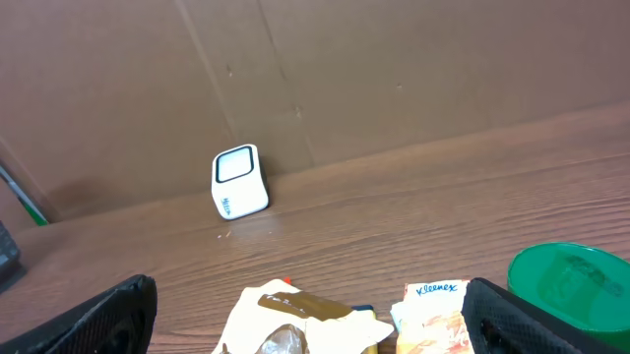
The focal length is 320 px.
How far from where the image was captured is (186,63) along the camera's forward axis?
1.994ft

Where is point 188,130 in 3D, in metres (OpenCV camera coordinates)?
(-0.264, -0.097, 0.680)

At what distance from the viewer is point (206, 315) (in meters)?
0.372

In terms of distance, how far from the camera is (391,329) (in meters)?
0.263

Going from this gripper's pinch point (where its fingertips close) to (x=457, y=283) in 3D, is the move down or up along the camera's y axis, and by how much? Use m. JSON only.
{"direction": "down", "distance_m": 0.046}

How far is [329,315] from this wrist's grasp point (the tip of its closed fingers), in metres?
0.199

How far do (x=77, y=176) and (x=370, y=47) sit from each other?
78.9 centimetres

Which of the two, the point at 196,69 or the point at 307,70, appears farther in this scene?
the point at 196,69

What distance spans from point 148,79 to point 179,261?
0.380 m

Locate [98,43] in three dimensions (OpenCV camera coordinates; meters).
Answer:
(-0.422, -0.261, 0.625)

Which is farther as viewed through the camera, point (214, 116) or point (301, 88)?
point (214, 116)

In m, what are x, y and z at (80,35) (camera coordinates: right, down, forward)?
(-0.459, -0.277, 0.625)

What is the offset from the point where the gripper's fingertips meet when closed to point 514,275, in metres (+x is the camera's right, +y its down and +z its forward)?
(0.123, 0.026, 0.097)

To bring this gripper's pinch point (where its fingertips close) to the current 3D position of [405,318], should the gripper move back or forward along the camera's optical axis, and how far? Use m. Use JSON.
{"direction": "forward", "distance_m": 0.136}

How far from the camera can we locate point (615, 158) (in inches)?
15.29

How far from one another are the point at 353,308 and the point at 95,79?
2.277 feet

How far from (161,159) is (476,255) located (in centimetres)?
66.7

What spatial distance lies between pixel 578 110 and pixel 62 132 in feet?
3.472

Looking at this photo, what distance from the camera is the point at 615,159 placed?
38.8 cm

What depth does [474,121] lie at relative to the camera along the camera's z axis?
55.3 cm

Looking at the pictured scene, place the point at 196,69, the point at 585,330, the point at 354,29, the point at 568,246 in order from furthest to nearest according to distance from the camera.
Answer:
the point at 196,69
the point at 354,29
the point at 568,246
the point at 585,330

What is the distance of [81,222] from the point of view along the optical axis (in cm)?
80.9

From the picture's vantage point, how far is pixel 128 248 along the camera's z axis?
58.9 centimetres

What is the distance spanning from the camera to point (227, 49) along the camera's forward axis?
0.579m

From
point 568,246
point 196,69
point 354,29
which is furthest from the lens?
point 196,69

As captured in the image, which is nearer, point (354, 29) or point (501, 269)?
point (501, 269)

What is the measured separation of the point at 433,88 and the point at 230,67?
14.39 inches
